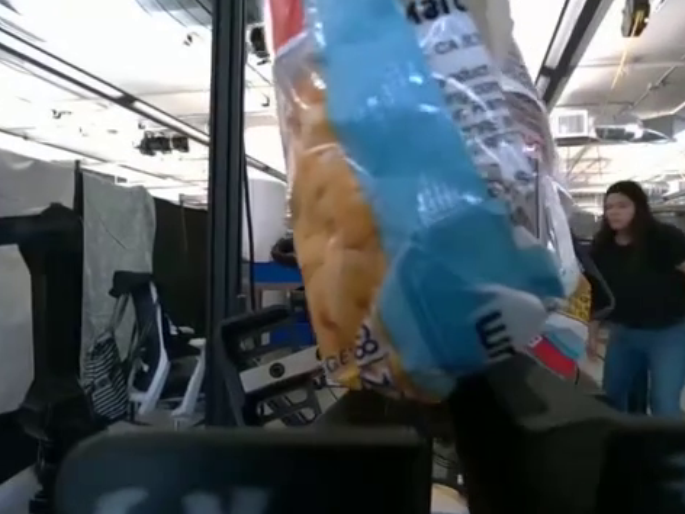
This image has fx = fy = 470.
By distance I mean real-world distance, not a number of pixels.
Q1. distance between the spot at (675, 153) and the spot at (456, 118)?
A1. 5.81 metres

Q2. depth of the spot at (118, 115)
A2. 4.12 metres

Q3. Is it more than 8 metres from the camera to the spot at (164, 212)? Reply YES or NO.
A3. NO

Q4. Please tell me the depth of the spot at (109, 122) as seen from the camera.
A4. 4.20 metres

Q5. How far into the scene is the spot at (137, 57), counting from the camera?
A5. 3.34 metres

